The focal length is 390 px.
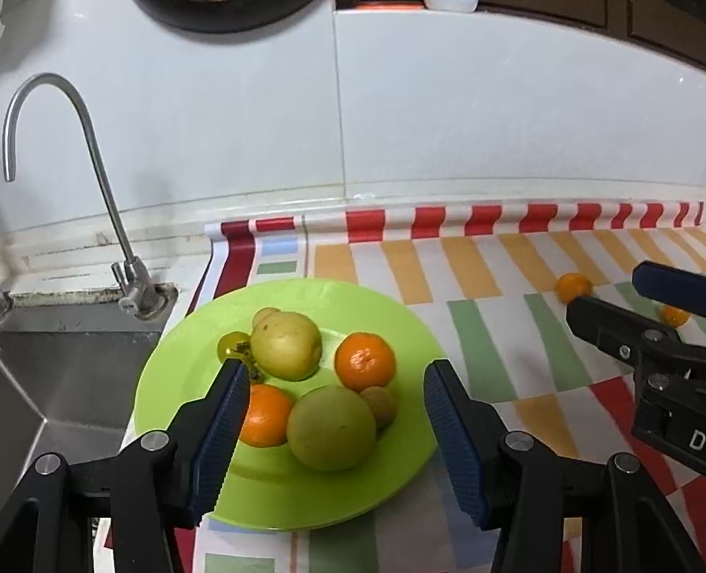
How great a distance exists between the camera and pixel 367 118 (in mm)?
366

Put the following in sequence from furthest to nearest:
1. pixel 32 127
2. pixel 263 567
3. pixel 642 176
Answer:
1. pixel 642 176
2. pixel 32 127
3. pixel 263 567

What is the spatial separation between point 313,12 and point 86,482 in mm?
381

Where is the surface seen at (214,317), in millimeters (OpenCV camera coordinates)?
(-116, 27, 310)

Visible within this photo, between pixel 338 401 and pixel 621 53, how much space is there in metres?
0.485

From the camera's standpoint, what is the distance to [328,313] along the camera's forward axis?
321mm

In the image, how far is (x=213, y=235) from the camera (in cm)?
40.7

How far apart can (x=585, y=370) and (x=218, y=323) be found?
304 millimetres

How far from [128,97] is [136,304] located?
22.0 cm

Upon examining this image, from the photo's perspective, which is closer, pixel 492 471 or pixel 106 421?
pixel 492 471

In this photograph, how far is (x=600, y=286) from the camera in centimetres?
34.6

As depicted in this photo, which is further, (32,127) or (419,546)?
(32,127)

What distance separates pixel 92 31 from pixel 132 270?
0.872ft

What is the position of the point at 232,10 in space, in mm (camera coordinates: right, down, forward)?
(-104, -243, 264)

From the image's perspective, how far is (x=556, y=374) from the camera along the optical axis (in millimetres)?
267

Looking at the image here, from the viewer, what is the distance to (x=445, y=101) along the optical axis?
359 mm

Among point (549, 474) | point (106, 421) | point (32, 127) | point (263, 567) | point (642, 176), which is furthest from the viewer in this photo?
point (642, 176)

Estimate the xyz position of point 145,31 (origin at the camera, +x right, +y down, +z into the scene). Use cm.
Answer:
(-20.6, -25.3, 28.2)

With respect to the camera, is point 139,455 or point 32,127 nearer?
point 139,455

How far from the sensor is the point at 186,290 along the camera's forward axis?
37.6 centimetres

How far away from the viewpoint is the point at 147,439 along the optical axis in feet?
0.240

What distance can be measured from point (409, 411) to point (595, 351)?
6.94 inches

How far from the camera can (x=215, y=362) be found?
28.2 centimetres
